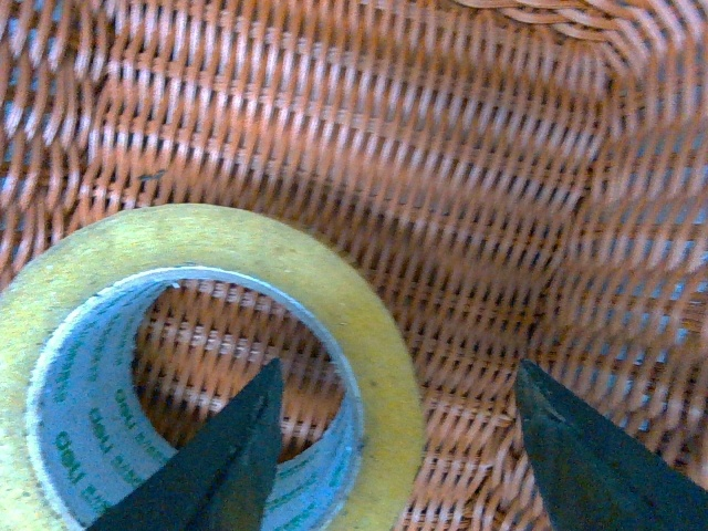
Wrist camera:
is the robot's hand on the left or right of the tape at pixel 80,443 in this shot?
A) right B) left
A
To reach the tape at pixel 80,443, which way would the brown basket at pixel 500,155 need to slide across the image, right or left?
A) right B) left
B
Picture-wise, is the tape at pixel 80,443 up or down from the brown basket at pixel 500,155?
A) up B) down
B
